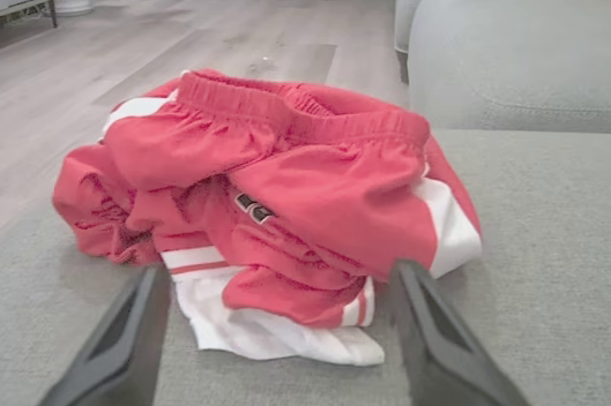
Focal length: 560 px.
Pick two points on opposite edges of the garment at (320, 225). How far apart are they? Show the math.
True size: about 22.8 cm
Edge pixels: (55, 192), (479, 245)
Apparent size = sqrt((479 - 55)^2 + (245 - 192)^2) = 427 px
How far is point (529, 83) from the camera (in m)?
0.73
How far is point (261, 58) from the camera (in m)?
2.29
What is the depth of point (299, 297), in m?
0.26
